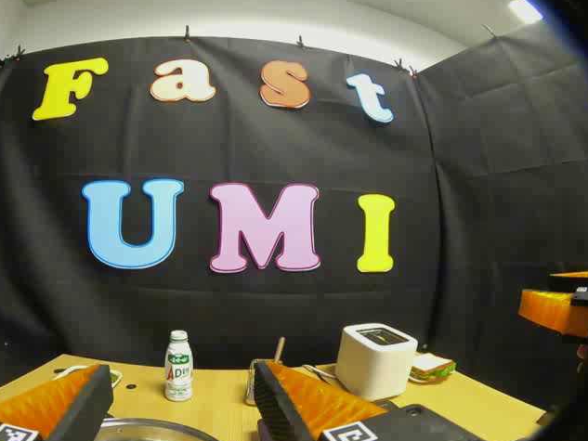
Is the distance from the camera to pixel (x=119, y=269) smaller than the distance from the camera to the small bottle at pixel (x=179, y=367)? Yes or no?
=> no
